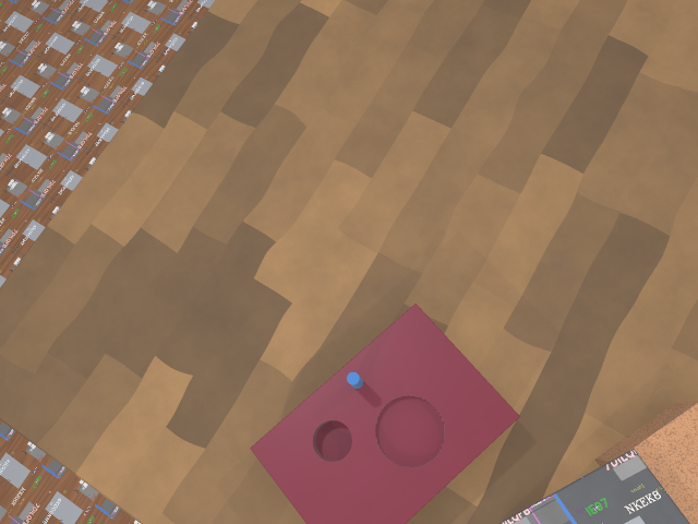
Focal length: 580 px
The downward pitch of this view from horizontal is 73 deg.
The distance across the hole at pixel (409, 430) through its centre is 5 cm.
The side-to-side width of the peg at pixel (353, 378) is 1 cm.
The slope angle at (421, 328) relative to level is 0 deg.
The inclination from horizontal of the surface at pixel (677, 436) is 0 deg.
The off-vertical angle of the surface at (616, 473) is 65 deg.
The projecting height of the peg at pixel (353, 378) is 4 cm.
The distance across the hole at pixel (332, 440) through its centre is 3 cm.
